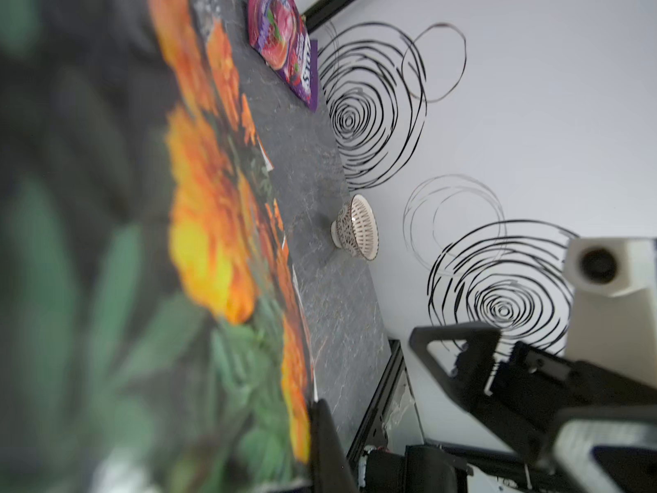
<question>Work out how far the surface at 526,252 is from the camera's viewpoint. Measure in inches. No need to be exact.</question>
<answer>Depth: 22 in.</answer>
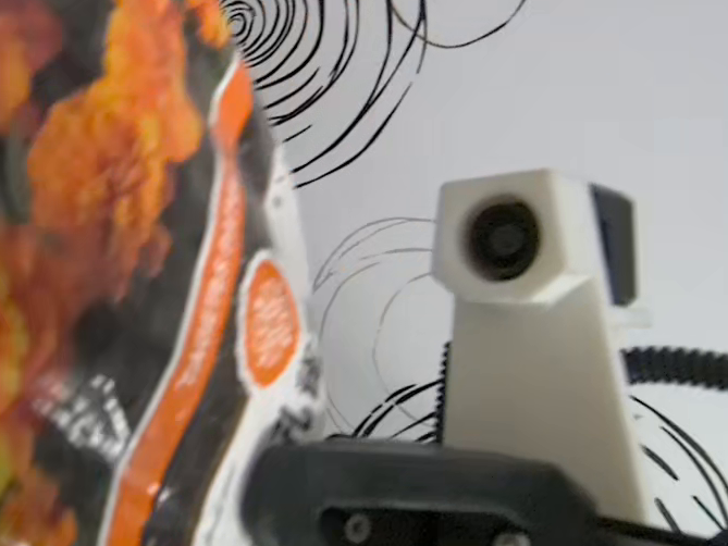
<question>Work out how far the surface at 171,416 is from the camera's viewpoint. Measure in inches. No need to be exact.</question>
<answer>Depth: 4 in.</answer>
